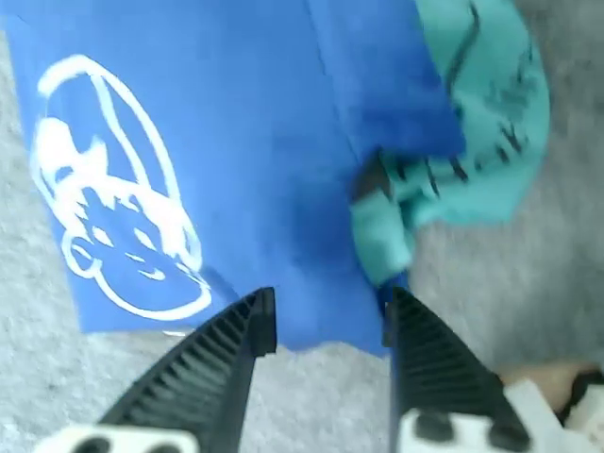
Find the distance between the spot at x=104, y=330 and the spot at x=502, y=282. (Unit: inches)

About 9.5 in

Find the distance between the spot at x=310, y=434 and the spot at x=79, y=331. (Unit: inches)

About 6.6 in

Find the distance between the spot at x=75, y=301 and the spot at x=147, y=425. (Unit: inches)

About 9.2 in

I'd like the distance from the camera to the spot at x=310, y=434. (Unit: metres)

About 0.267 m

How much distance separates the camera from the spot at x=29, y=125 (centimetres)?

About 25.2 cm

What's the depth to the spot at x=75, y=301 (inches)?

About 11.0 in

